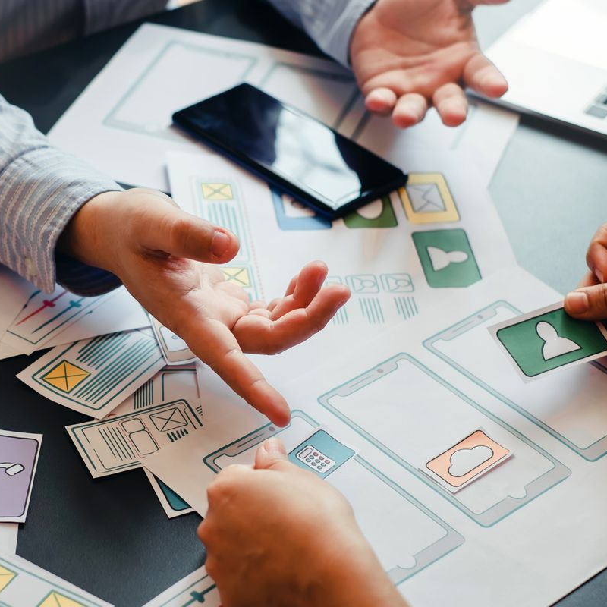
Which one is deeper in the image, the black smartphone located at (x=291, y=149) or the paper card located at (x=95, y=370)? Probably the black smartphone.
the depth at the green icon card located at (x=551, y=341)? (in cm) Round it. 55 centimeters.
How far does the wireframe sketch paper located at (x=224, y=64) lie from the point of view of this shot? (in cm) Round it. Around 76 centimeters.
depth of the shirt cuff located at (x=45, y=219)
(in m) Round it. Somewhere near 0.59 meters.
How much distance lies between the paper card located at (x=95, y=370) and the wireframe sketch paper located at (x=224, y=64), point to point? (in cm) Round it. Around 29 centimeters.
